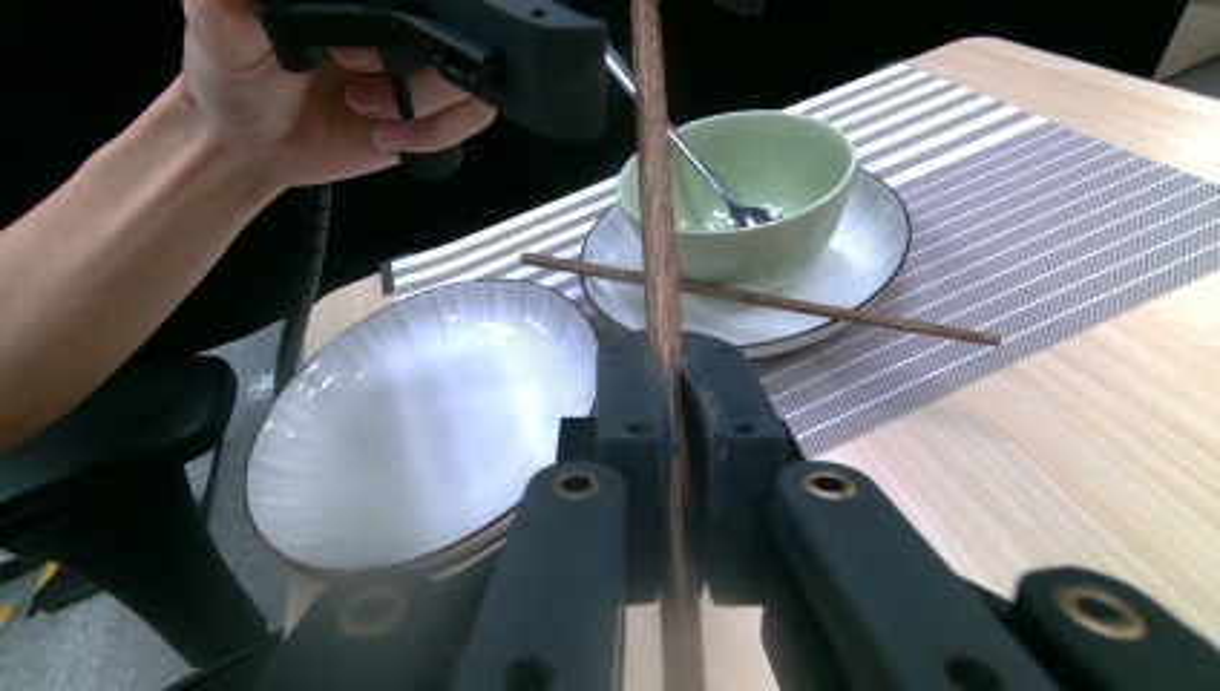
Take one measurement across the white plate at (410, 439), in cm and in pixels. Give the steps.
Physical size ≈ 17.7 cm
Edge pixels: (317, 570), (520, 282)
Size in pixels = √((520 - 317)² + (570 - 282)²) = 352 px
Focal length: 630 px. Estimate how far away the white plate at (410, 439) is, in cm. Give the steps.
Depth = focal length · physical size / size in pixels = 630 · 17.7 / 352 = 31.7 cm
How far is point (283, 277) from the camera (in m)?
1.280
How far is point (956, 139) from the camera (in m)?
0.422
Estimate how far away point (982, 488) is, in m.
0.246
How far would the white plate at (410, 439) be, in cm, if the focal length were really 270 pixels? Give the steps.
Depth = focal length · physical size / size in pixels = 270 · 17.7 / 352 = 13.6 cm
